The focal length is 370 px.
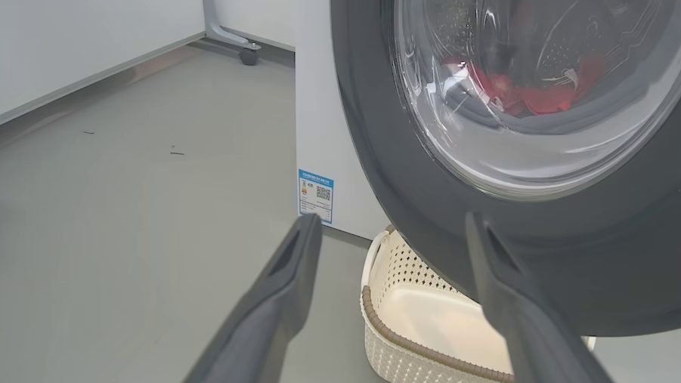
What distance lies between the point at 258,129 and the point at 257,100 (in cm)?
9.5

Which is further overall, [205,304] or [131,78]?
[131,78]

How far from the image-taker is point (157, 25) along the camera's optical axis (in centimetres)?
78.9

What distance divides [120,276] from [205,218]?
124 millimetres

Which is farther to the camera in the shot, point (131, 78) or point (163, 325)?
point (131, 78)

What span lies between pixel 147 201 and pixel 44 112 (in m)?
0.283

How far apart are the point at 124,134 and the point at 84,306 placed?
307mm

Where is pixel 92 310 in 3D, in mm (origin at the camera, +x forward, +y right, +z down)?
(467, -280, 135)

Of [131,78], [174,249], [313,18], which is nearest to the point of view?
[313,18]

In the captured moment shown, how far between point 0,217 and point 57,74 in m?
0.304

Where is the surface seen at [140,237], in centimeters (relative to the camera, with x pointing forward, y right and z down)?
(53.9, -26.4, 6.0)

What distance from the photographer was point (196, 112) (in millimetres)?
727

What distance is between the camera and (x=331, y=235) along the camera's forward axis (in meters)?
0.562

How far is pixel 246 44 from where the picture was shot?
870mm

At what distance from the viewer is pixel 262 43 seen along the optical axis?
87.2 cm

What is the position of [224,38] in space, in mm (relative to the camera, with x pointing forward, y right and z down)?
(879, -269, -359)

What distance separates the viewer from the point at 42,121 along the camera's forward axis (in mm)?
652

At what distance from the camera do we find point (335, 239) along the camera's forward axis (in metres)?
0.560

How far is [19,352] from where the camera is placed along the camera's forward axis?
425 mm

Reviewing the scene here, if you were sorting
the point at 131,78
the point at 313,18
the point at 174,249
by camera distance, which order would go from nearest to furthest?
1. the point at 313,18
2. the point at 174,249
3. the point at 131,78

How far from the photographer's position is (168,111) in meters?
0.722

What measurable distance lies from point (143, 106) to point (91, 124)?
0.088 metres

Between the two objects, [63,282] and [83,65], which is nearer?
[63,282]
